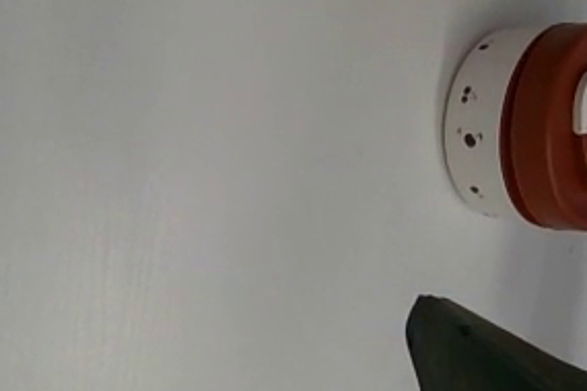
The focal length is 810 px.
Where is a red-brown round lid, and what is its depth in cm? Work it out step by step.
Pixel: (575, 128)
Endpoints: (577, 25), (577, 229)
Size in the image = 229 - 25 = 204 px
True size ≈ 10.8 cm
Depth = focal length * true size / size in the image = 810 * 10.8 / 204 = 42.9 cm
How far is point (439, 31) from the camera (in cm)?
44.2
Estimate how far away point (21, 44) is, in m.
0.300
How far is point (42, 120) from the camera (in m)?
0.309
